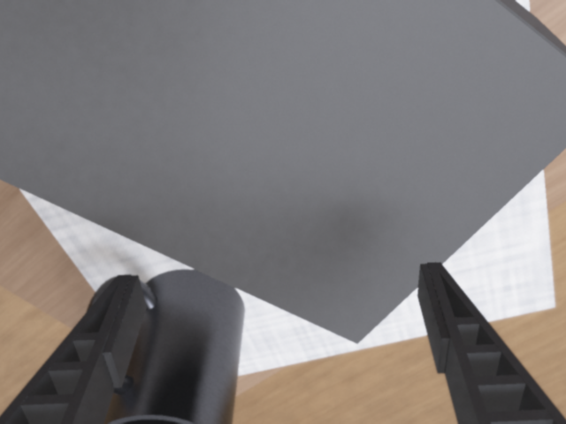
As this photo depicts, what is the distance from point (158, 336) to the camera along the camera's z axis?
31.2cm

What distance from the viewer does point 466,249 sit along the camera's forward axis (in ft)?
1.116

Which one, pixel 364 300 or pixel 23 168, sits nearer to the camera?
pixel 23 168

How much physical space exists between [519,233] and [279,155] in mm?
193

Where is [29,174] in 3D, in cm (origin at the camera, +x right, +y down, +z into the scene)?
(-9.1, -1.3, 21.2)

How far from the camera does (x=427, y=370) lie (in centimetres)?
147.1

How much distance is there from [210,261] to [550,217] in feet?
3.640

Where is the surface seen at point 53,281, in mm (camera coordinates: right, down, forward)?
(-142, 43, 367)

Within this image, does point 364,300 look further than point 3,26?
Yes

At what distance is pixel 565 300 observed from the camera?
1313mm

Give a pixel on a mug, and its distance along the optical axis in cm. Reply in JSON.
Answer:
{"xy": [182, 352], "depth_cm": 30.4}

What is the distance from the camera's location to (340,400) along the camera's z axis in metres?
1.552

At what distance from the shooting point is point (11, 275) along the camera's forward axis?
365 millimetres

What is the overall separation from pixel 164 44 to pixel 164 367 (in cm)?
17.4

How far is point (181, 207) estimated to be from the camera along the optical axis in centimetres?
21.9

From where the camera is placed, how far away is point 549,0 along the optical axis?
255mm

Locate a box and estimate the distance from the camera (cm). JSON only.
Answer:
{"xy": [271, 130], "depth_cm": 19.9}

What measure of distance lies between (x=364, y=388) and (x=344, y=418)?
0.464ft
